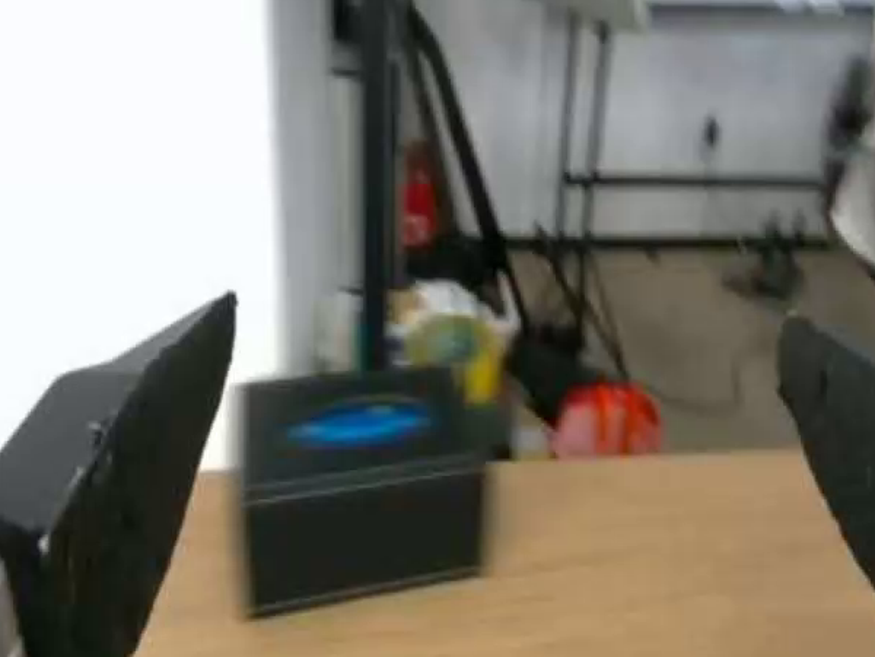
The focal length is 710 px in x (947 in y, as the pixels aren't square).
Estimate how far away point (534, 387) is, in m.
2.134
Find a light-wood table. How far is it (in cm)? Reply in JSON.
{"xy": [656, 627], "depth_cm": 58.3}
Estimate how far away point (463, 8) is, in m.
2.760
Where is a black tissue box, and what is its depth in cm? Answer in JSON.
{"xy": [362, 483], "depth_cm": 55.1}
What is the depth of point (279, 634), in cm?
56.5
